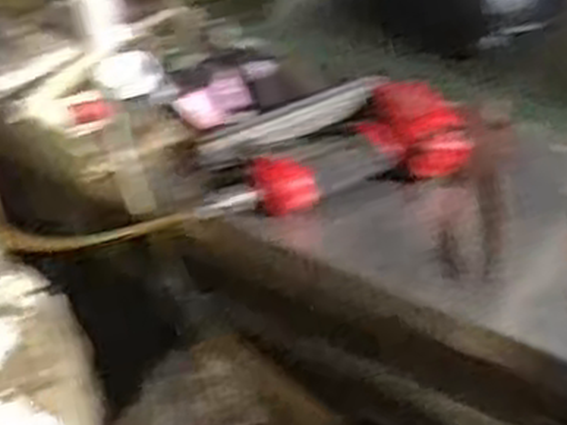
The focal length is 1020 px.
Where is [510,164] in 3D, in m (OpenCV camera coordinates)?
(0.201, -0.042, 0.895)

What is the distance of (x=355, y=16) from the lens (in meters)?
1.121

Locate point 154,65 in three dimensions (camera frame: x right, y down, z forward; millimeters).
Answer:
(-126, -144, 1004)

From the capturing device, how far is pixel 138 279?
1.532 meters

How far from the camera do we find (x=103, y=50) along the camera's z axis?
0.989 m

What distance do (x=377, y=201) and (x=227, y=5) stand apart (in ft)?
1.125

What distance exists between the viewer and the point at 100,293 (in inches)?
59.72

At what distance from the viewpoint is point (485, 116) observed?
963 mm

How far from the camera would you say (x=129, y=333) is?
1.538 meters

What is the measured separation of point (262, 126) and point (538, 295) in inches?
11.45

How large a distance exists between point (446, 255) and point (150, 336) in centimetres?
79.8

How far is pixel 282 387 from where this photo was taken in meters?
1.377

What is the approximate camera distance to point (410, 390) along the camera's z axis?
148.9 centimetres

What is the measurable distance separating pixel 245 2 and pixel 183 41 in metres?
0.140

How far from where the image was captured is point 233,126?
944 mm

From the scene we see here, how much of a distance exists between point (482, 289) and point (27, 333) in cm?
50.1

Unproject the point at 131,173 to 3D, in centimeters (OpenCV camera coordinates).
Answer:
(-13.8, -3.5, 92.7)

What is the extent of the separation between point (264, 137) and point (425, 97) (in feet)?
0.490
